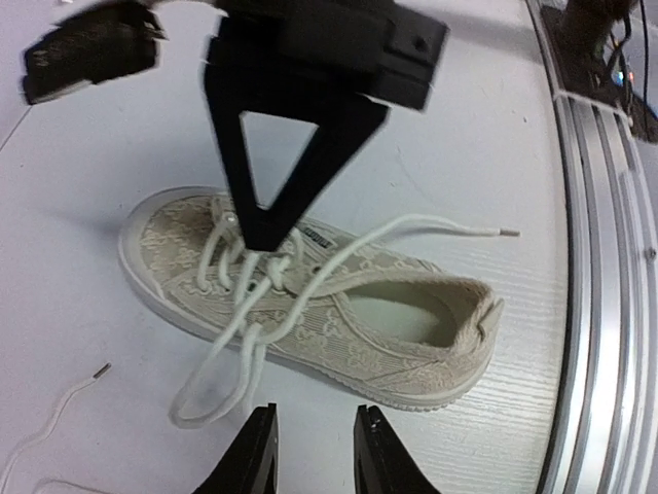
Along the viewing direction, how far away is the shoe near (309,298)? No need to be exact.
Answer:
16 centimeters.
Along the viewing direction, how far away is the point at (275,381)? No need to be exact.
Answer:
21 centimeters.
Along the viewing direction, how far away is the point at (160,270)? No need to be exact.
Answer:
20 centimeters.
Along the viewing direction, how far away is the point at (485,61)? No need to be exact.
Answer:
32 centimeters.
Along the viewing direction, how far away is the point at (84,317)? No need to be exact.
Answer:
24 centimeters.
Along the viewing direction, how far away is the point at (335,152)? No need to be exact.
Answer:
12 centimeters.
